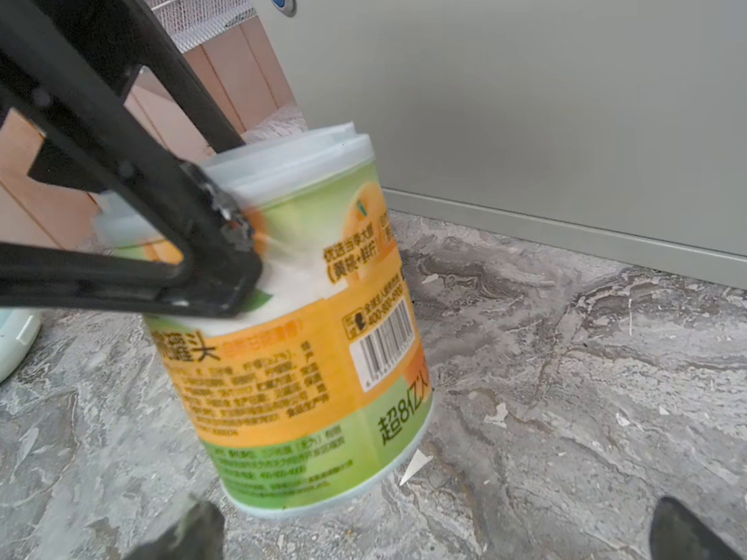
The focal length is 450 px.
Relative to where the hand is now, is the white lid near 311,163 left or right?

left

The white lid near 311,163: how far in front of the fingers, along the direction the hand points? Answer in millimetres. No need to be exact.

43 mm

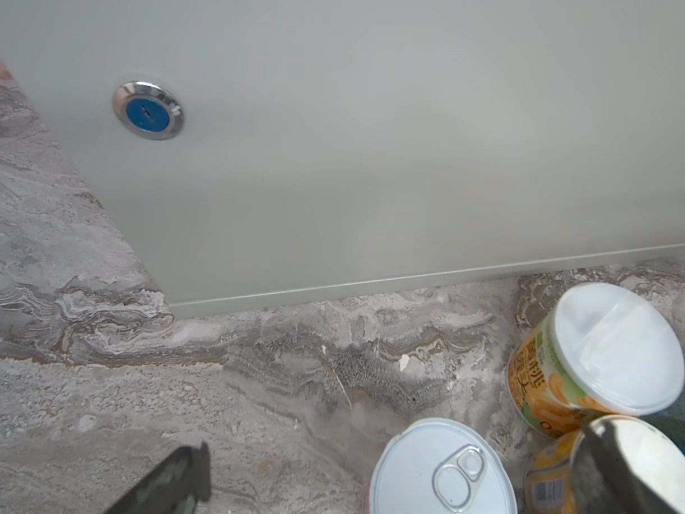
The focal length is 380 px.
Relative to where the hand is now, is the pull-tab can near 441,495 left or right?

right

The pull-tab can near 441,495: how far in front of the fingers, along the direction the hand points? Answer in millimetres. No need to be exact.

57 mm

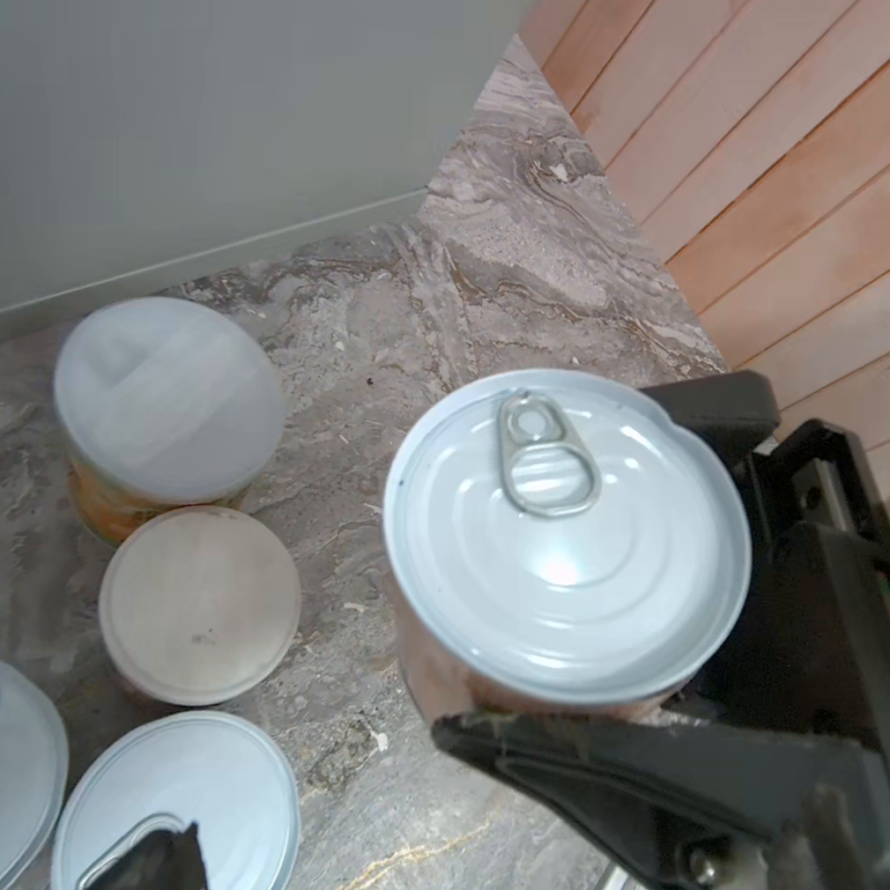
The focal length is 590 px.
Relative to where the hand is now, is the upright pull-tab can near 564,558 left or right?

right

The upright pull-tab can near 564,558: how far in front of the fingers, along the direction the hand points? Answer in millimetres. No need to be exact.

44 mm

